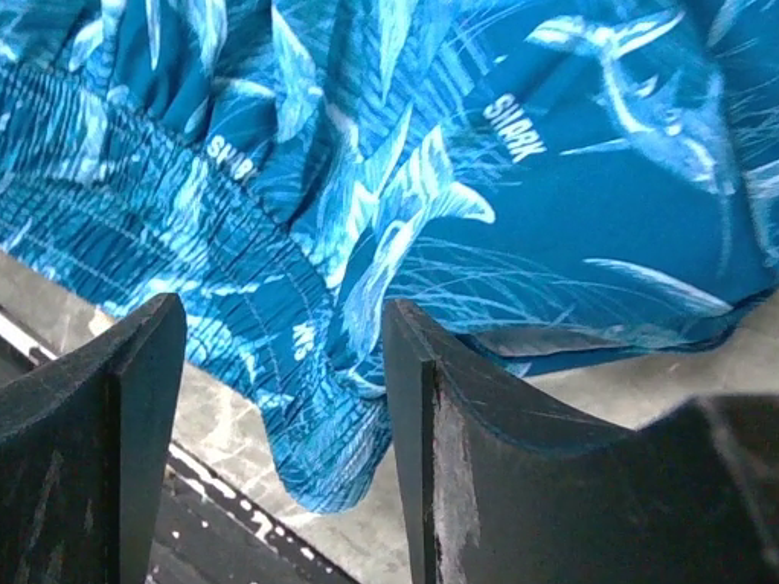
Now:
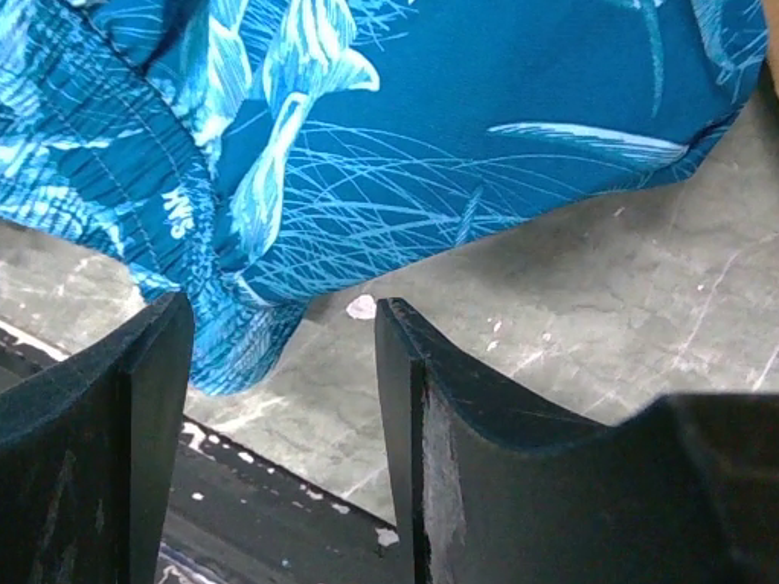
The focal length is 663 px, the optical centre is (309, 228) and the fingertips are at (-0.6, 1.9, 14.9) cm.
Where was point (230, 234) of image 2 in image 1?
[341, 334]
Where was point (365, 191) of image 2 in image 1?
[474, 289]
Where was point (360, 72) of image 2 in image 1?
[474, 205]
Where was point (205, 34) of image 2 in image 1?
[343, 197]
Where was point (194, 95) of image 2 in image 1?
[328, 246]
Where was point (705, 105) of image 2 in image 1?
[754, 279]
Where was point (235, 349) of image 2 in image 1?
[345, 451]
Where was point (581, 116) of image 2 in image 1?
[662, 266]
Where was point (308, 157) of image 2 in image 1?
[422, 264]
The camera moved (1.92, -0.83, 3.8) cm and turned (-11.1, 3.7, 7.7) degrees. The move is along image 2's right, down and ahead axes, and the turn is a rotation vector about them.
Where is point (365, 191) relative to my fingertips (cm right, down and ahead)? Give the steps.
In image 1: (474, 289)
Lens distortion: small
Corrected for the turn = (474, 289) rotated by (11.1, -3.7, -7.7) degrees = (428, 141)
Disparity in x = 428 - 365 = 63 px
Pixels from centre = 428 - 309 = 119 px
Depth = (focal length × move right - pixels from centre × move ahead) / disparity = (663 × 1.92 - 119 × 3.8) / 63 = (1272.96 - 452.2) / 63 = 820.76 / 63 = 13.0 cm
Right of the camera = (x - centre x) × depth / focal length = (365 - 309) × 13.0 / 663 = 1.1 cm
Down from the camera = (y - centre y) × depth / focal length = (191 - 228) × 13.0 / 663 = -0.7 cm
From the fingertips = (right, down, depth) - fingertips = (1.1, -0.7, 13.0) - (-0.6, 1.9, 14.9) = (1.7, -2.6, -1.9) cm
Between the fingers? no
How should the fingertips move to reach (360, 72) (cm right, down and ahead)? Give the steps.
In image 1: (474, 205)
Lens distortion: small
Corrected for the turn = (474, 205) rotated by (11.1, -3.7, -7.7) degrees = (420, 56)
Disparity in x = 420 - 360 = 60 px
Pixels from centre = 420 - 309 = 111 px
Depth = (focal length × move right - pixels from centre × move ahead) / disparity = (663 × 1.92 - 111 × 3.8) / 60 = (1272.96 - 421.8) / 60 = 851.16 / 60 = 14.2 cm
Right of the camera = (x - centre x) × depth / focal length = (360 - 309) × 14.2 / 663 = 1.1 cm
Down from the camera = (y - centre y) × depth / focal length = (72 - 228) × 14.2 / 663 = -3.3 cm
From the fingertips = (right, down, depth) - fingertips = (1.1, -3.3, 14.2) - (-0.6, 1.9, 14.9) = (1.7, -5.2, -0.7) cm
Between the fingers? no
